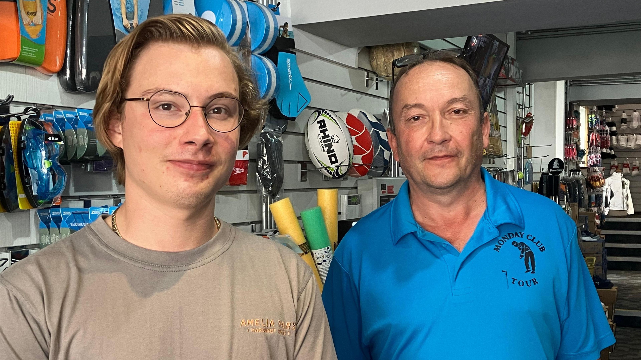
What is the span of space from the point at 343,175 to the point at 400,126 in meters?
1.74

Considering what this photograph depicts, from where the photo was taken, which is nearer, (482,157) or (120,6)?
(482,157)

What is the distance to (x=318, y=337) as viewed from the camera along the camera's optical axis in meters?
1.21

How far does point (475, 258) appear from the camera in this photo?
1.64 m

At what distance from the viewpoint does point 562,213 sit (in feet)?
5.80

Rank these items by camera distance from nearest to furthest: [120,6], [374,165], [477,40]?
[120,6], [374,165], [477,40]

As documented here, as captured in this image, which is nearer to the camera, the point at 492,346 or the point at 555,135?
the point at 492,346

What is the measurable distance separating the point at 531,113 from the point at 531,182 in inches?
70.3

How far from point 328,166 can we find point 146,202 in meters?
2.28

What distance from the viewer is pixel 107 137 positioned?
1.25m

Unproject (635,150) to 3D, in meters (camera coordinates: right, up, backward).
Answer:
(8.21, 0.77, -15.40)

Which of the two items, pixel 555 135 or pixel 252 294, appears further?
pixel 555 135

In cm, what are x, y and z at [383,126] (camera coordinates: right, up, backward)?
(43, 37, -407)

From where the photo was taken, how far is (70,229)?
1.94 m

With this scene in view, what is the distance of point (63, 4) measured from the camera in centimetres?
196

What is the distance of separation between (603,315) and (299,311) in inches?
43.0

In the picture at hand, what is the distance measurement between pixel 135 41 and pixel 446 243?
983 millimetres

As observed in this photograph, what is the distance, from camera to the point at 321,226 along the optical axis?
113 inches

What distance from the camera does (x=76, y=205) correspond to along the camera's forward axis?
2.06 m

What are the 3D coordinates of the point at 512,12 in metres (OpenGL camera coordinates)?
(1.04, 0.91, -3.20)

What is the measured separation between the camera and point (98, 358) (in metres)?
0.99

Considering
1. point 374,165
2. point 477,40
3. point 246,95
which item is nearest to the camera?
point 246,95

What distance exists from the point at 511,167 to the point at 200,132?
24.2ft
